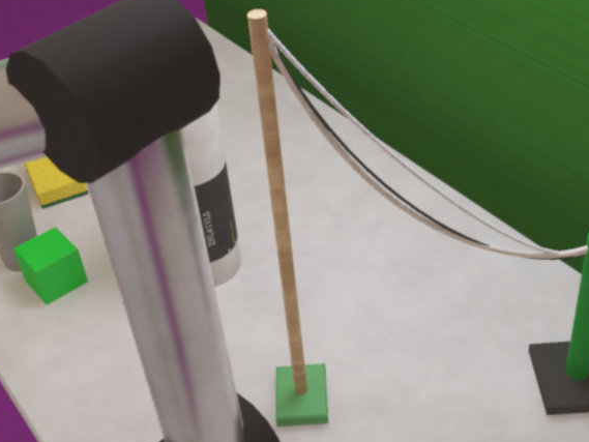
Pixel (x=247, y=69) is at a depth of 145 centimeters.
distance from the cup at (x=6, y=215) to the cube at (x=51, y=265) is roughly 8 centimeters
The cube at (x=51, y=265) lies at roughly 105 centimeters from the camera.
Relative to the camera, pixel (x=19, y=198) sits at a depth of 106 centimeters.
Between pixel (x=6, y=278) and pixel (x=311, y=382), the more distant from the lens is pixel (x=6, y=278).
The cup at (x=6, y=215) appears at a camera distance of 106 centimeters.
